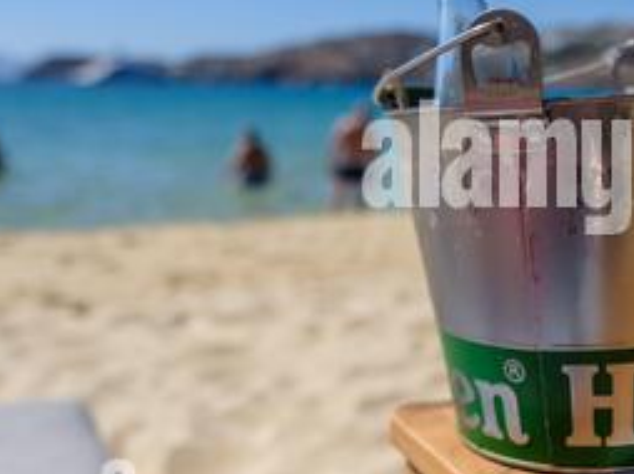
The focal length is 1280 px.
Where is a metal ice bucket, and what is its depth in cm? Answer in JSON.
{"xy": [592, 295], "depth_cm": 64.2}
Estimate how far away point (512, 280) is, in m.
0.650
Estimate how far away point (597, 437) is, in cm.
66.7
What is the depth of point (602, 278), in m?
0.640
